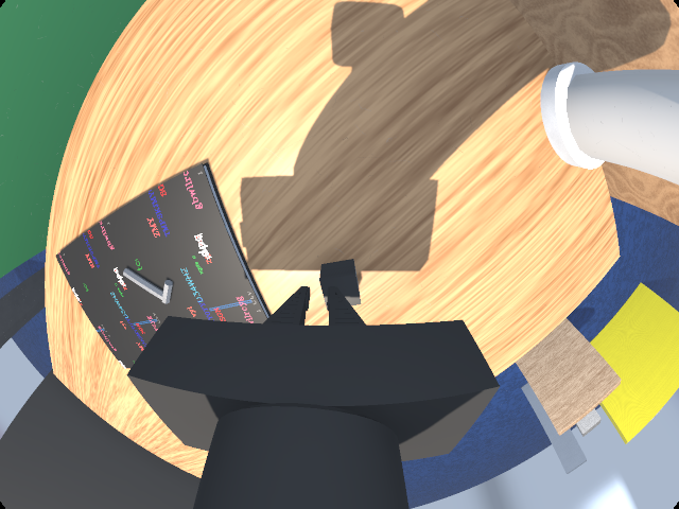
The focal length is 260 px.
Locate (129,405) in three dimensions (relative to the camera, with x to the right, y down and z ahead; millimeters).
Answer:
(-370, 267, 300)

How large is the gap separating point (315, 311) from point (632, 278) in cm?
223.3

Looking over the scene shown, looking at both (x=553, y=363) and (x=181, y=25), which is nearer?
(x=181, y=25)

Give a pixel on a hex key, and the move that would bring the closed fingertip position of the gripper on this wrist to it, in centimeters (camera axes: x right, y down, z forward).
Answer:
(151,286), offset (-14.7, 0.5, 1.8)

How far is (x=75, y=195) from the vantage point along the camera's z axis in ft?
0.518

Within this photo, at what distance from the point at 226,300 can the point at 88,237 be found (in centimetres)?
16.0

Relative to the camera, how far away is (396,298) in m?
0.200

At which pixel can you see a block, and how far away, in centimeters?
(341,279), 16.5 centimeters

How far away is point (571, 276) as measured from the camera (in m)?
0.195

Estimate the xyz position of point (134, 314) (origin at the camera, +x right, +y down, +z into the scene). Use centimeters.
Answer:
(-20.5, 6.0, 20.0)

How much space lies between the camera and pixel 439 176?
16.1 cm

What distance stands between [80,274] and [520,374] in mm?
1913

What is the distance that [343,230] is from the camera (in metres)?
0.177

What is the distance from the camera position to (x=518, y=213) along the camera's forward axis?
6.72 inches

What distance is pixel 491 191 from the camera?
0.540ft

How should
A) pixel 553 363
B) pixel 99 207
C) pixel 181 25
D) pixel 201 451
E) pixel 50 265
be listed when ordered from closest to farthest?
pixel 181 25, pixel 99 207, pixel 50 265, pixel 201 451, pixel 553 363

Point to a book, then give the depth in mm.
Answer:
(158, 251), 173 mm

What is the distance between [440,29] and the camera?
0.119m

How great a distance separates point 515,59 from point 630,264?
198.4 centimetres

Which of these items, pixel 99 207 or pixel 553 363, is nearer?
pixel 99 207
